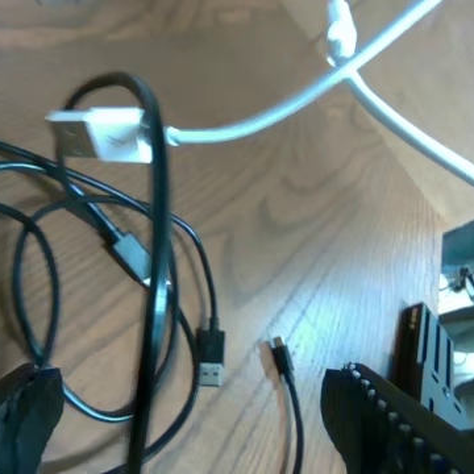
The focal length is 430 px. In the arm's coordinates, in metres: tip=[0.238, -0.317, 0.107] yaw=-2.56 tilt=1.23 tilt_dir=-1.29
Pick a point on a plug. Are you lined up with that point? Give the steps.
Plug: pixel (211, 336)
Going straight down, the gripper lands at: (4, 464)
Gap right in the picture ~ 0.101 m
Gap up in the picture ~ 0.081 m
Picture right, in the arm's axes = (cos(yaw), sin(yaw)) = (cos(-2.56), sin(-2.56)) = (-0.836, -0.549)
Picture up, in the arm's axes = (-sin(yaw), cos(yaw)) = (0.549, -0.836)
Move = gap right * picture right + gap up * picture up = 0.101 * (-0.836, -0.549) + 0.081 * (0.549, -0.836) = (-0.040, -0.123) m
Goal = tip + move = (0.238, -0.317) + (-0.040, -0.123) = (0.198, -0.440) m
Distance to move = sqrt((-0.040)**2 + (-0.123)**2) = 0.129 m
Lined up (within 0.02 m)? 0.129 >= 0.02, so no
